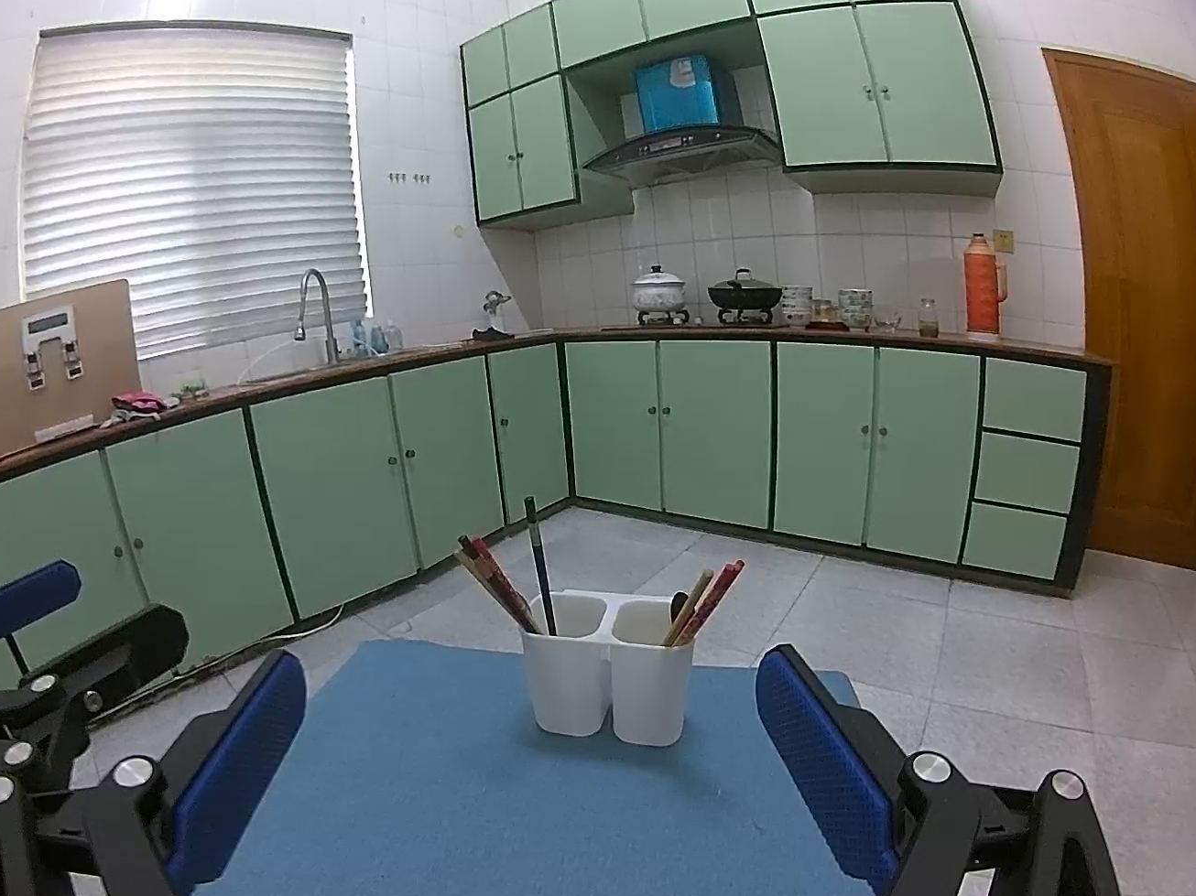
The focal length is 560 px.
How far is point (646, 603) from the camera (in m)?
0.493
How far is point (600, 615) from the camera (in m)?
0.498
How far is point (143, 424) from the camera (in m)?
1.189
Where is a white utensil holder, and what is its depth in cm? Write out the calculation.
Position in the image: (603, 658)
Edge pixels: (524, 660), (688, 674)
Span in pixels = √((688 − 524)² + (674 − 660)²) = 165 px
True span ≈ 14.1 cm
Distance = focal length × true span ÷ span in pixels = 560 × 14.1 ÷ 165 = 47.9 cm
